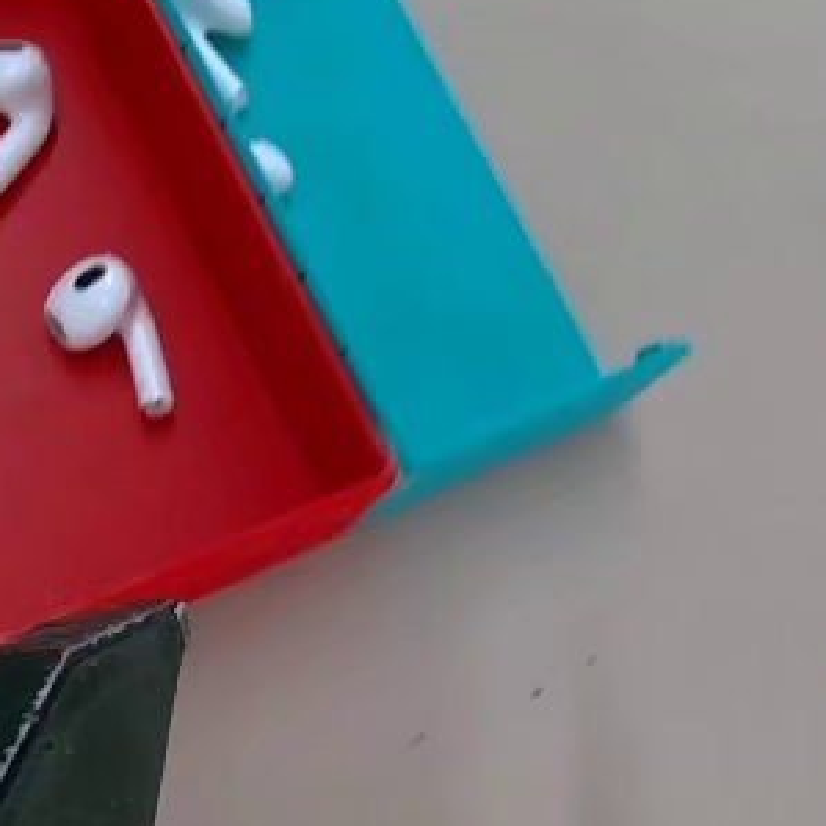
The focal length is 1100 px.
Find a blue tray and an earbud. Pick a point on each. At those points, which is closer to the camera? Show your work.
Blue tray: pixel (459, 341), depth ≈ 23.5 cm
Earbud: pixel (92, 302), depth ≈ 19.9 cm
Compare the depths: 19.9 < 23.5
Closer: earbud
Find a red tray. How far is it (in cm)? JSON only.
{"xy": [263, 418], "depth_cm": 21.4}
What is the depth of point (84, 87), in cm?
22.0
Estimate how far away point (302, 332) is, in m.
0.201
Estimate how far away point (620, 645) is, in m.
0.232
